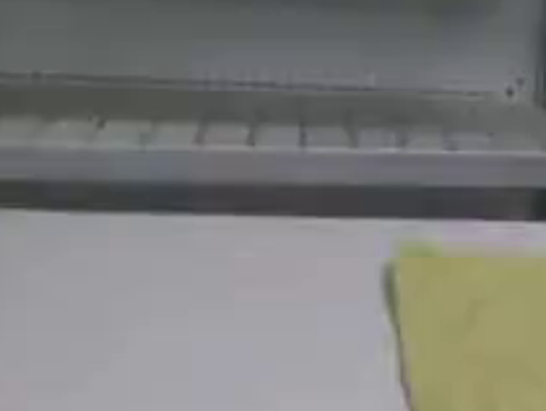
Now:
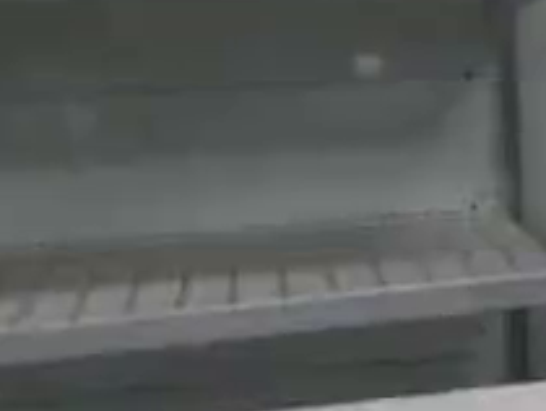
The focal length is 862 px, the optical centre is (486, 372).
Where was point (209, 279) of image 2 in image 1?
[229, 125]
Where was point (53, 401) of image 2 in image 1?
hidden
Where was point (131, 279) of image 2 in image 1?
[151, 117]
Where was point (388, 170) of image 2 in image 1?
[425, 42]
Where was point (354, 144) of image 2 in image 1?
[393, 9]
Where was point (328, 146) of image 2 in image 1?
[366, 9]
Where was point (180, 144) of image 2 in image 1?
out of view
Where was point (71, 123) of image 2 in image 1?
out of view
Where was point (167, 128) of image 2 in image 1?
out of view
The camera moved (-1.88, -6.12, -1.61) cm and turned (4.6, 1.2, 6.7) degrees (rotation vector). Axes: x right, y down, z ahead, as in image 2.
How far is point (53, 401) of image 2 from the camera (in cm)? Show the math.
Same point in image 1: hidden, so can't triangulate
Depth ~ 126.1 cm
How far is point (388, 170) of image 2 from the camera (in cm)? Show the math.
Same point in image 1: (425, 42)
Lens distortion: small
With the camera's turn undone = (425, 42) rotated by (-4.6, -1.2, -6.7) degrees = (375, 128)
Parallax in y = 128 - 170 = -42 px
Pixels from centre = 128 - 372 = -244 px
Depth = (focal length * move down - pixels from centre * move ahead) / parallax = (862 * (-6.12) - (-244) * (-1.61)) / (-42) = (-5275.44 - 392.84) / (-42) = -5668.28 / (-42) = 135.0 cm
